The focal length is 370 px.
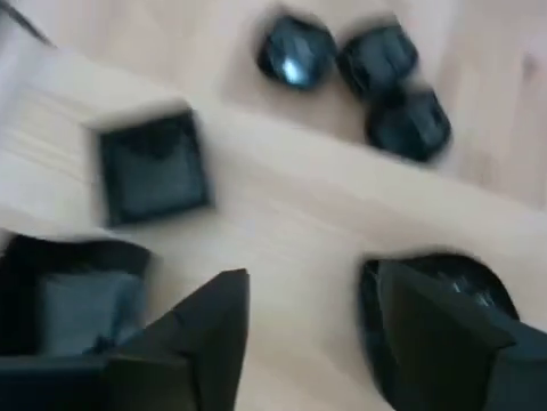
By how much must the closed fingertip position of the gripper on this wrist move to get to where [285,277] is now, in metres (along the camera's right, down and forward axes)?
(-0.004, 0.025, 0.118)

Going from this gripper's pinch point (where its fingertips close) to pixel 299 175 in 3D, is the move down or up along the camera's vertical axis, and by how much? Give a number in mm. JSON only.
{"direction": "up", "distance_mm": 40}

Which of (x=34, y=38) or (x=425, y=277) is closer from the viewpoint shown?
(x=425, y=277)

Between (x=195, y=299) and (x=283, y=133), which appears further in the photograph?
(x=283, y=133)

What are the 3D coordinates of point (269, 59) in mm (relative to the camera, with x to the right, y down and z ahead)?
(-4, -161, 410)

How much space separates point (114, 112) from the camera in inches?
9.95

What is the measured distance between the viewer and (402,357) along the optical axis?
0.090 m

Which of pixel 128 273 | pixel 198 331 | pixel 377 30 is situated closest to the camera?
pixel 198 331

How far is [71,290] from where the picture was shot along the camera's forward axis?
0.194m

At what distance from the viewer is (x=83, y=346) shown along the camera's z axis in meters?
0.188

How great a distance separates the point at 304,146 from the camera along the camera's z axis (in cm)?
24.8

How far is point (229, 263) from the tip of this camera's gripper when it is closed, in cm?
12.7

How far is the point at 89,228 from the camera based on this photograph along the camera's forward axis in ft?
0.765

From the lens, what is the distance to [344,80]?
0.420 meters

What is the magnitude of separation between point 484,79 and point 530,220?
25.8 centimetres

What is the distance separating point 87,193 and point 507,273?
27.4 centimetres

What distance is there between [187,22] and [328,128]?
0.712 feet

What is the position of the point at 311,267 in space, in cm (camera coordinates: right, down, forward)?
(2.4, 3.9, 22.9)

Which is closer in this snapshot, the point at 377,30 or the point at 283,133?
the point at 283,133

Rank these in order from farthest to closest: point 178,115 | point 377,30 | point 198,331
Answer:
point 377,30 → point 178,115 → point 198,331

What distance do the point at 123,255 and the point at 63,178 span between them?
8.5cm

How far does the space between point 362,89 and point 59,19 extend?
1.220 ft

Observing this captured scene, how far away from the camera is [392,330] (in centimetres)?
9.4

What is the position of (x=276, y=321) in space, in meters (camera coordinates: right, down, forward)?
(0.002, 0.070, 0.221)

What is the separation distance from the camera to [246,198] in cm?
23.9

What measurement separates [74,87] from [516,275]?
32.1 cm

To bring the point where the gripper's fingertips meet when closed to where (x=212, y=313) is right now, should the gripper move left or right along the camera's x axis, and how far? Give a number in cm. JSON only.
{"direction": "left", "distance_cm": 2.3}
